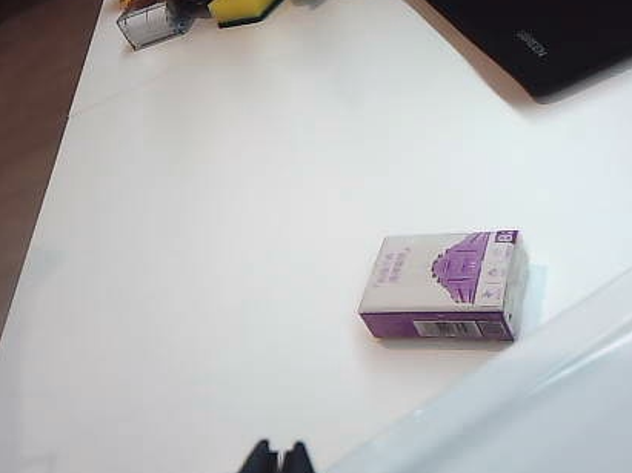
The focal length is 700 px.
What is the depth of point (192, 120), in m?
0.668
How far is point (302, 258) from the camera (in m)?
0.442
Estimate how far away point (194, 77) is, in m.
0.752
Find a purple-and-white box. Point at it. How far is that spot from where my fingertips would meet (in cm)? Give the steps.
Where the fingertips would meet: at (283, 471), depth ≈ 9.6 cm
Purple-and-white box: at (454, 286), depth ≈ 33.5 cm
Forward = object depth − fingertip depth = 33.5 − 9.6 = 23.9 cm
Right of the fingertips ≈ 6.0 cm
Down from the fingertips ≈ 0.5 cm
Distance = √(forward² + right² + down²) = √(23.9² + 6.0² + 0.5²) = 24.6 cm
